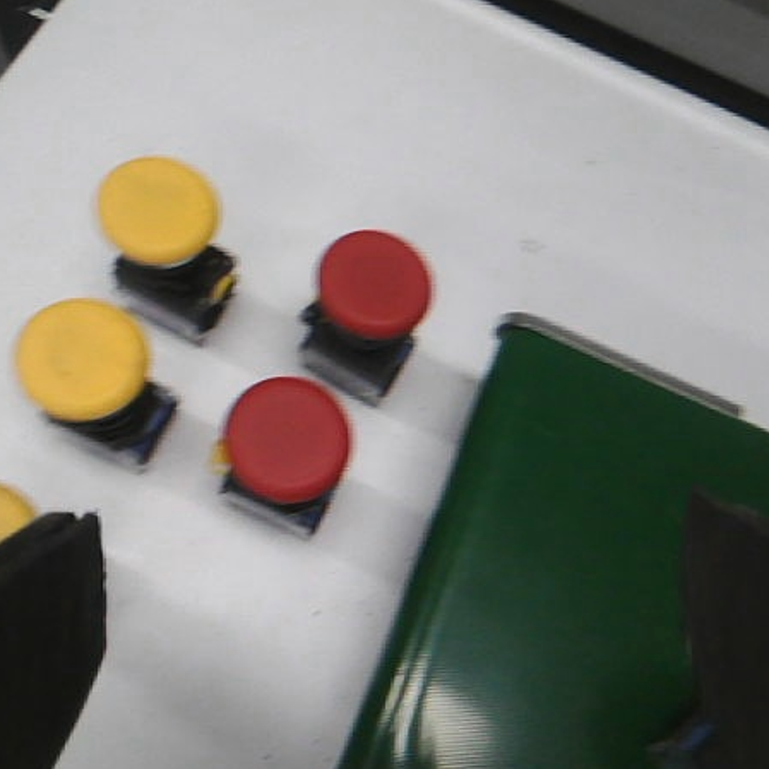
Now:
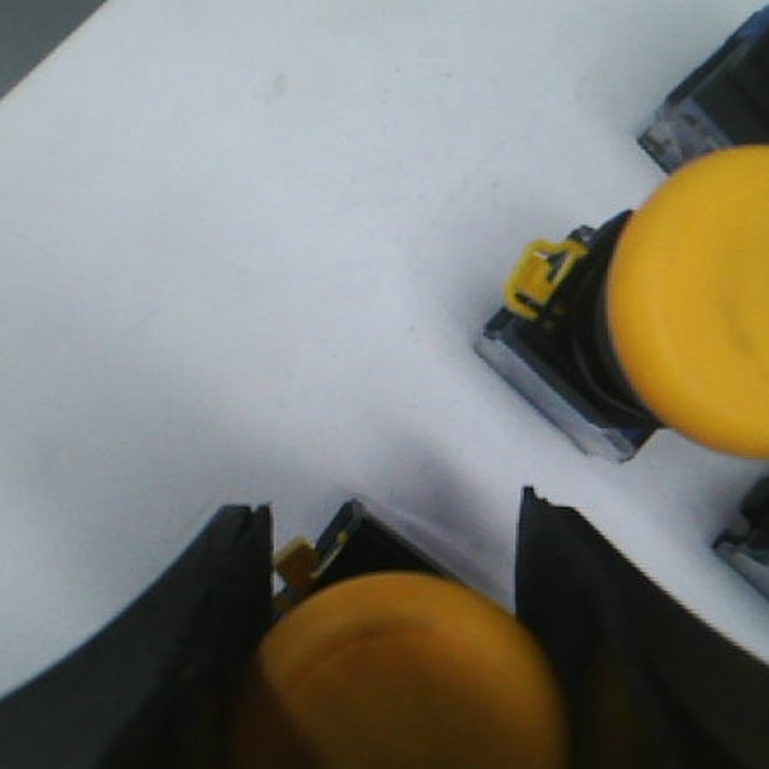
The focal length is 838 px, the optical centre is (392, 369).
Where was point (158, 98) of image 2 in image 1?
out of view
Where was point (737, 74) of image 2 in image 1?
[122, 265]
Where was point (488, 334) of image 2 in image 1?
[49, 423]
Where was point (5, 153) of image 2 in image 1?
out of view
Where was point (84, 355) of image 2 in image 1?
out of view
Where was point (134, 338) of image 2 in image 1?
out of view
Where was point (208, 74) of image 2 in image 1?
out of view
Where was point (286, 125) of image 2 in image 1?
out of view
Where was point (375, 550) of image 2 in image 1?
out of view
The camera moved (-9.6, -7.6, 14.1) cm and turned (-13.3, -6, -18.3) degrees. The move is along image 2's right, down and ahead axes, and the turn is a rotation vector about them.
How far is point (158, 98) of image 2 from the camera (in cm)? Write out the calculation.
In image 1: out of view, so can't triangulate
Depth by eye ≈ 17.0 cm
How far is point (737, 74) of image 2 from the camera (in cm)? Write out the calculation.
In image 1: (122, 265)
Lens distortion: small
With the camera's turn undone = (122, 265) rotated by (13.3, 6, 18.3) degrees = (279, -5)
Parallax in x = 279 - 737 = -458 px
Pixels from centre = 279 - 392 = -113 px
Depth = (focal length * move right - pixels from centre * move ahead) / parallax = (838 * (-9.6) - (-113) * 14.1) / (-458) = (-8044.8 - (-1593.3)) / (-458) = -6451.5 / (-458) = 14.1 cm
